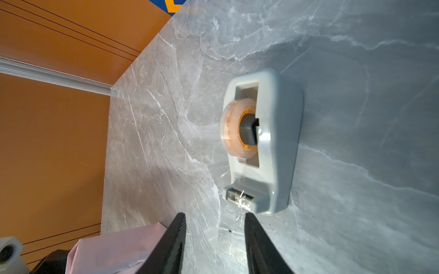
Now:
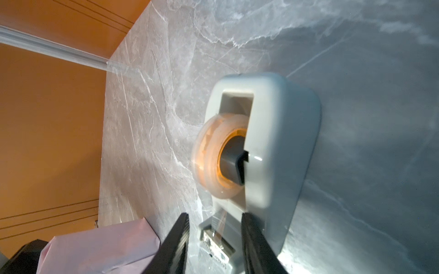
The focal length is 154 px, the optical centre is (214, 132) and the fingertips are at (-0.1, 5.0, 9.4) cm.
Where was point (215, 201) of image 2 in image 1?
[233, 173]
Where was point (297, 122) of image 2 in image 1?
[288, 98]
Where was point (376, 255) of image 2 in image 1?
[351, 180]
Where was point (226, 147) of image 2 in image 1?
[242, 121]
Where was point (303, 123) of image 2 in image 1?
[292, 100]
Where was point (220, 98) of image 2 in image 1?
[234, 89]
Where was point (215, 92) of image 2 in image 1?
[230, 86]
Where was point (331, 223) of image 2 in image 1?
[320, 169]
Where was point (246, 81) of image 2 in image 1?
[252, 75]
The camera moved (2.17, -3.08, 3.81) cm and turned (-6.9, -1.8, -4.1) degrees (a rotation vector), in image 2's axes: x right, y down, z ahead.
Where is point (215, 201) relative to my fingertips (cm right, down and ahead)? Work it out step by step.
In image 1: (233, 173)
Lens distortion: small
Without the rotation = (233, 173) rotated by (6.9, 1.8, 4.1) degrees = (235, 155)
Disparity in y = 155 − 201 = -46 px
Pixels from centre = 155 − 132 = 23 px
Depth = (focal length × move down − pixels from centre × move ahead) / disparity = (154 × (-3.08) − 23 × 3.81) / (-46) = (-474.32 − 87.63) / (-46) = -561.95 / (-46) = 12.2 cm
Right of the camera ≈ 0.0 cm
Down from the camera ≈ 5.2 cm
Offset = (right, down, depth) − fingertips = (0.0, 5.2, 12.2) − (-0.1, 5.0, 9.4) = (0.1, 0.2, 2.8) cm
Would the fingertips close on that exact spot? no
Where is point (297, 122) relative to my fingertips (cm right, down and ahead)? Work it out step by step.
In image 1: (288, 98)
Lens distortion: small
Without the rotation = (288, 98) rotated by (6.9, 1.8, 4.1) degrees = (300, 83)
Disparity in y = 83 − 122 = -39 px
Pixels from centre = 83 − 132 = -49 px
Depth = (focal length × move down − pixels from centre × move ahead) / disparity = (154 × (-3.08) − (-49) × 3.81) / (-39) = (-474.32 − (-186.69)) / (-39) = -287.63 / (-39) = 7.4 cm
Right of the camera = (x − centre x) × depth / focal length = (297 − 214) × 7.4 / 154 = 4.0 cm
Down from the camera = (y − centre y) × depth / focal length = (122 − 132) × 7.4 / 154 = -0.5 cm
Offset = (right, down, depth) − fingertips = (4.0, -0.5, 7.4) − (-0.1, 5.0, 9.4) = (4.1, -5.5, -2.0) cm
Would the fingertips close on that exact spot? no
